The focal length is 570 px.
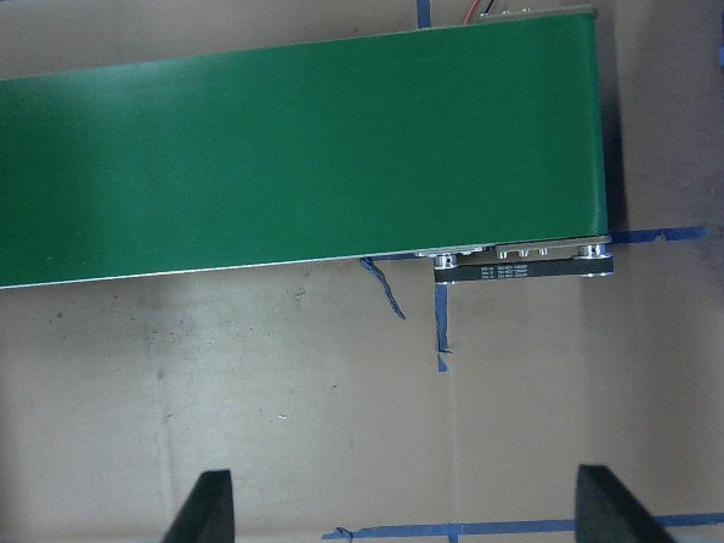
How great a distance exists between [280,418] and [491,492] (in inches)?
7.51

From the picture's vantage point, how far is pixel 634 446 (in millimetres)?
470

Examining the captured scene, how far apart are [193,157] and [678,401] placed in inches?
16.94

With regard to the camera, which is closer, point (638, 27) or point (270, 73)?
point (270, 73)

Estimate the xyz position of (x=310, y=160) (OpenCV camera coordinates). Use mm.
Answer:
(-36, -78, 400)

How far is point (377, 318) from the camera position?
475 mm

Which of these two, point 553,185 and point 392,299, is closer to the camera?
point 553,185

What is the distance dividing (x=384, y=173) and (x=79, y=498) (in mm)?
395

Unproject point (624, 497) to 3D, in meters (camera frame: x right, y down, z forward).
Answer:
(0.059, 0.050, 0.125)

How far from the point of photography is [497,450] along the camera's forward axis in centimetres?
47.6

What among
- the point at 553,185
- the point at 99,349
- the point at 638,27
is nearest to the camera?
the point at 553,185

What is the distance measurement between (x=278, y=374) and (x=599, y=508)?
14.81 inches

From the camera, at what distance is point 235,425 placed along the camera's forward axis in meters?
0.488

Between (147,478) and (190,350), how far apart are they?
12.2 centimetres

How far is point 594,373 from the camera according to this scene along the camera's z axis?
46.8 centimetres

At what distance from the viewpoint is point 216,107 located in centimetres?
40.1

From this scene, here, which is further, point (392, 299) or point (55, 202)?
point (392, 299)

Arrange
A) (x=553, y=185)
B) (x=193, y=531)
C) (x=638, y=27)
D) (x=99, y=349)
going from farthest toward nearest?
(x=99, y=349), (x=638, y=27), (x=553, y=185), (x=193, y=531)

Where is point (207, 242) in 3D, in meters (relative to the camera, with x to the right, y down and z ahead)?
(-0.112, -0.021, 0.407)

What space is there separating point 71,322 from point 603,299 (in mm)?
452

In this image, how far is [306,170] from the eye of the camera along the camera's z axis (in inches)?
15.77

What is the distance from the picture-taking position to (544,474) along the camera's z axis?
0.475 metres

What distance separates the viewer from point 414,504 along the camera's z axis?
0.483m
